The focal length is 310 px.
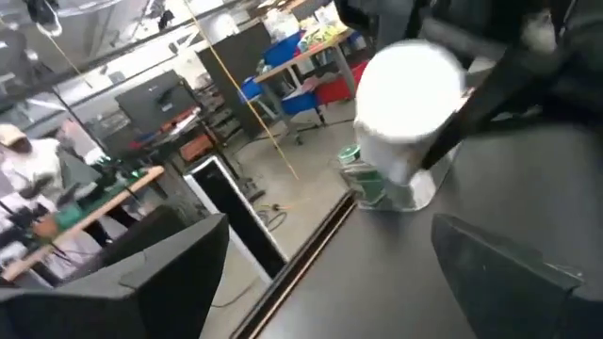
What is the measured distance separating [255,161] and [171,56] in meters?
2.038

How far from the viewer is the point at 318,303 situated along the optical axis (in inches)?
17.11

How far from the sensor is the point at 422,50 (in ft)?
0.495

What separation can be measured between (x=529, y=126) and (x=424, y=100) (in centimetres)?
50.5

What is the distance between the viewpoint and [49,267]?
2527 mm

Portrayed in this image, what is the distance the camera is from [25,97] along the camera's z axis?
11.701ft

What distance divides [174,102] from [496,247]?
3.267 meters

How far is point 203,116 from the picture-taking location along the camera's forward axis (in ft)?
10.138

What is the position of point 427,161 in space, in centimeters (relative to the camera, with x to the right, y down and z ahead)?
(7.8, -0.7, 19.2)

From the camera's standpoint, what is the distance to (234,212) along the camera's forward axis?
4.562 feet

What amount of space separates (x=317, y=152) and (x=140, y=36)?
121.35 inches

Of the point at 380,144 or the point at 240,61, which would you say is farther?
the point at 240,61

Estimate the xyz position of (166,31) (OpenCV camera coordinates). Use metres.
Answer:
(-2.041, -2.087, 4.478)

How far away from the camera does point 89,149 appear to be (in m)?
3.147

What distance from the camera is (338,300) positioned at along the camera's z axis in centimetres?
42.1

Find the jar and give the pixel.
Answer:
[406,104]

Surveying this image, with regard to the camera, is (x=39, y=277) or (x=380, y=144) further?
(x=39, y=277)

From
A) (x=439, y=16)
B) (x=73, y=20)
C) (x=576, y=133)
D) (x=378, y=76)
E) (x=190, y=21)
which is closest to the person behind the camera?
(x=378, y=76)
